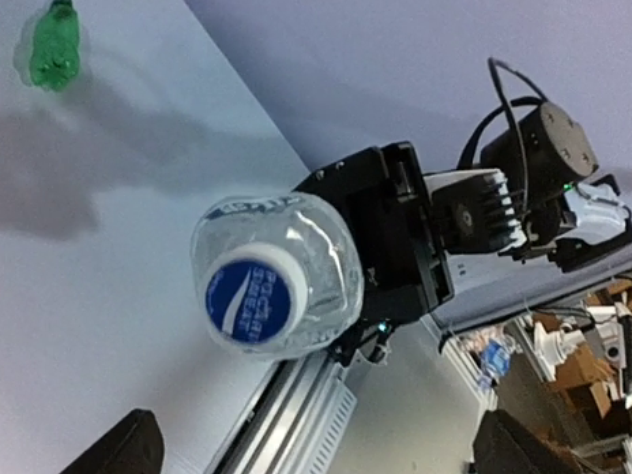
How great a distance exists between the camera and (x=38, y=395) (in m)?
0.363

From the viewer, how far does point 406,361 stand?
32.82 inches

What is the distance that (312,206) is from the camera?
18.1 cm

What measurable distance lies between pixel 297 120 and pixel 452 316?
20.56 inches

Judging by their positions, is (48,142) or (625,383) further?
(625,383)

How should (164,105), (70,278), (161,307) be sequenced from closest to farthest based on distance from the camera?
(70,278) < (161,307) < (164,105)

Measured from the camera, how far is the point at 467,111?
71.4 cm

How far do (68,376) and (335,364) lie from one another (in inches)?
15.75

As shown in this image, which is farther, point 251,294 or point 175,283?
point 175,283

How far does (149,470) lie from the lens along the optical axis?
0.297 feet

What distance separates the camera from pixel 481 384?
3.365ft

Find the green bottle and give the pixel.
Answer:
(49, 46)

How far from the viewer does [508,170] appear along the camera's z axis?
0.913ft

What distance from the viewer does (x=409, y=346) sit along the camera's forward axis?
0.860 m

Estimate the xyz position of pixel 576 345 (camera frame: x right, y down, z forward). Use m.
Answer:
(0.840, 0.364, 1.319)

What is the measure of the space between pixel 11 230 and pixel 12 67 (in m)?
0.206

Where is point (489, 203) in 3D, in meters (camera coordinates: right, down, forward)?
(0.076, -0.014, 0.193)

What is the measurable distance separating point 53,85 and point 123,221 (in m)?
0.180
